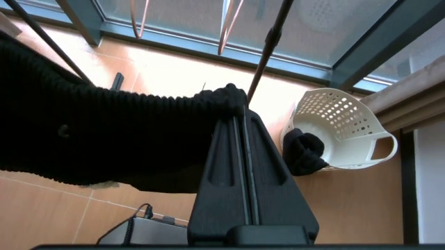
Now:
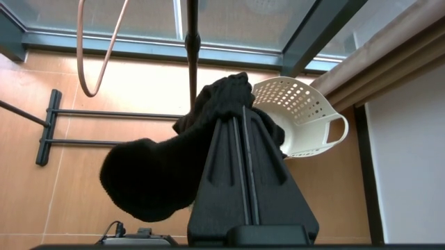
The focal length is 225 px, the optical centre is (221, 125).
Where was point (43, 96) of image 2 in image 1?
[109, 77]
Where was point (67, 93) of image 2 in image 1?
[129, 77]
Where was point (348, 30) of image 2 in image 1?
[405, 55]
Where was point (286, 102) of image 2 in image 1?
[331, 116]
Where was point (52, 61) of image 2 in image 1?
[121, 49]
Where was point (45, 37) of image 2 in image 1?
[119, 28]
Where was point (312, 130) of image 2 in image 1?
[355, 147]
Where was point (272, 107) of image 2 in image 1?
[315, 119]
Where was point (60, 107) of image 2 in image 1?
[121, 89]
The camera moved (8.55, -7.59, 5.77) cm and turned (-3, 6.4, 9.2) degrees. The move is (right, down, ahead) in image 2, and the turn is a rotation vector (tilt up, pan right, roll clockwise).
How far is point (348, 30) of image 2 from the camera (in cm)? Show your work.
Match in image 1: (405, 55)
Lens distortion: small
With the camera's turn undone = (405, 55) rotated by (3, -6.4, -9.2) degrees = (356, 23)
Disparity in x = 356 - 348 = 8 px, too small to triangulate
Depth ≈ 111.3 cm
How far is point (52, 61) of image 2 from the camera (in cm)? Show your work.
Match in image 1: (121, 49)
Lens distortion: small
With the camera's turn undone = (121, 49) rotated by (3, -6.4, -9.2) degrees = (74, 51)
Disparity in x = 74 - 52 = 22 px
Pixels from centre = 74 - 221 = -147 px
Depth = (focal length × move right - pixels from centre × move ahead) / disparity = (225 × 8.55 - (-147) × 5.77) / 22 = (1923.75 - (-848.19)) / 22 = 2771.94 / 22 = 126.0 cm
